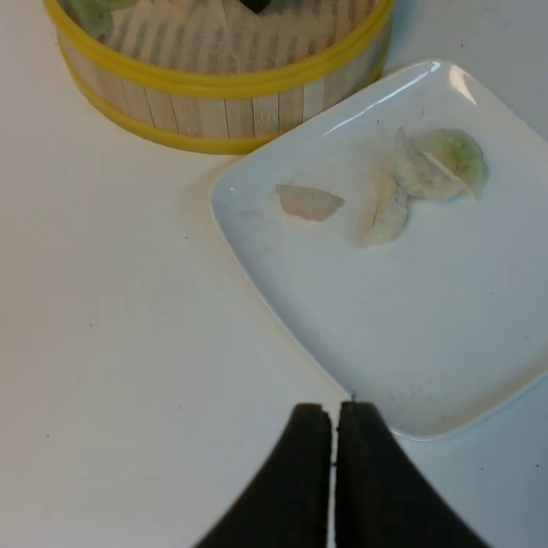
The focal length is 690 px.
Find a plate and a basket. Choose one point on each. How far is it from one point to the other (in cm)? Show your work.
Plate: pixel (438, 318), depth ≈ 45.0 cm
Basket: pixel (201, 113), depth ≈ 47.0 cm
Gap across the image ≈ 21.1 cm
Depth gap = 47.0 - 45.0 = 2.0 cm
Straight-line distance = sqrt(gap across the image^2 + depth gap^2) = sqrt(21.1^2 + 2.0^2) = 21.2 cm
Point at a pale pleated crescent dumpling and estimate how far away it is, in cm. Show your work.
Location: (309, 204)
Edges: (280, 199), (338, 208)
Span in the image = sqrt((338 - 280)^2 + (208 - 199)^2) = 59 px
Physical span ≈ 4.2 cm
Distance = focal length * physical span / span in the image = 690 * 4.2 / 59 = 49.1 cm
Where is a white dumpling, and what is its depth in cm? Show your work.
Location: (428, 181)
Edges: (393, 151), (447, 198)
Span in the image = sqrt((447 - 393)^2 + (198 - 151)^2) = 72 px
Physical span ≈ 5.4 cm
Distance = focal length * physical span / span in the image = 690 * 5.4 / 72 = 51.8 cm
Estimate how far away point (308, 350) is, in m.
0.432
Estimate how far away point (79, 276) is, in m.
0.453
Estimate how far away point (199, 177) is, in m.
0.497
